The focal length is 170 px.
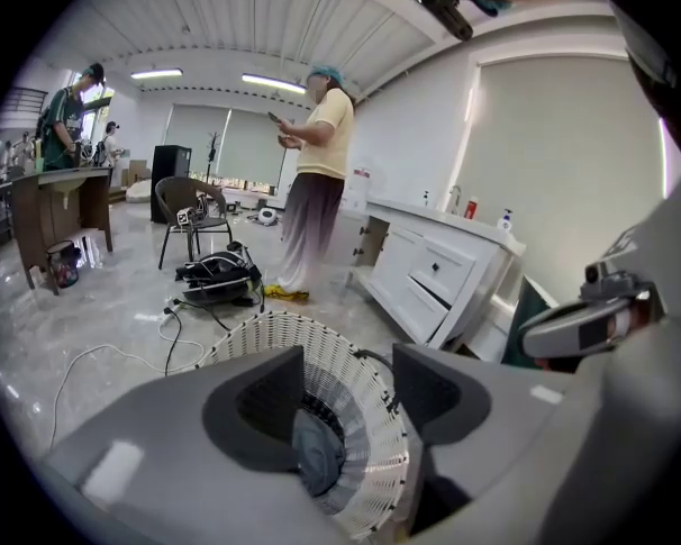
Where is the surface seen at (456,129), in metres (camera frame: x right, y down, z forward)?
(0.949, -1.180, 0.941)

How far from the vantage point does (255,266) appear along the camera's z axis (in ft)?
2.91

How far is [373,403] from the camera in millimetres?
294

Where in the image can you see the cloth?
[317, 452]

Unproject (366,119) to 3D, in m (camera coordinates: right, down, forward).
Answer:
(0.411, -2.557, 2.190)

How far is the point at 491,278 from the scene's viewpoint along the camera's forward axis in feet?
2.09

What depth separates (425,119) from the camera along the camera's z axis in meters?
1.20

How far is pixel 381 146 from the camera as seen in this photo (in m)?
1.84

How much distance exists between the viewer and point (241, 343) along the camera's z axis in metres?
0.34

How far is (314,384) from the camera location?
448 mm

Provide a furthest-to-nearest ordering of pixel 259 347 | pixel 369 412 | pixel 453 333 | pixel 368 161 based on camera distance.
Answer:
pixel 368 161, pixel 453 333, pixel 259 347, pixel 369 412

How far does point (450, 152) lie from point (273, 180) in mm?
4261

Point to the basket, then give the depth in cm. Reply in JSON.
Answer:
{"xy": [357, 368], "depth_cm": 35.5}

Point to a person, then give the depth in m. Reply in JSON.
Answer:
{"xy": [312, 182], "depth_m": 0.717}

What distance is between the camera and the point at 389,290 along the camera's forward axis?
97.0cm

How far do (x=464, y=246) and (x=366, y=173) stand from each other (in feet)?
5.59

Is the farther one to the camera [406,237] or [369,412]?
[406,237]

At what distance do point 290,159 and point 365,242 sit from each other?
395.9cm

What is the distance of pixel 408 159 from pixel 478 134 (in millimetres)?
716

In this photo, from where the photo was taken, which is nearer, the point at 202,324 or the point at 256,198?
the point at 202,324
